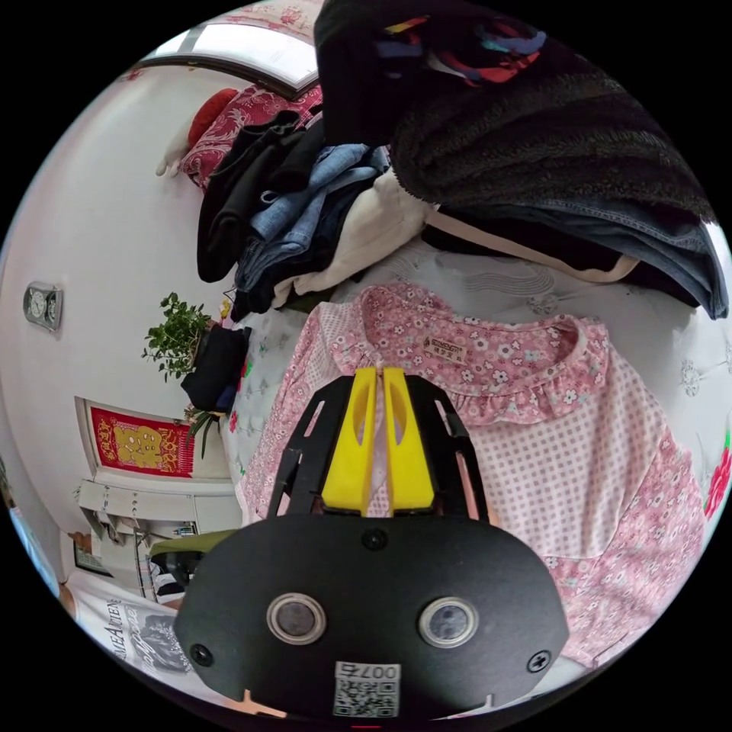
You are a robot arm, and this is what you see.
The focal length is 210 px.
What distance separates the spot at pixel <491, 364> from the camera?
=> Approximately 7.0 in.
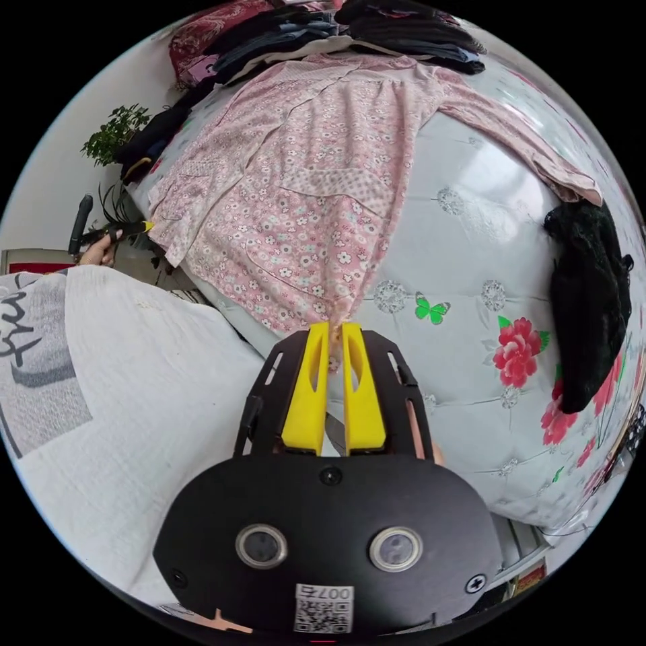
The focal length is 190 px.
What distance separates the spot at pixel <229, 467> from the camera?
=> Approximately 1.8 in.
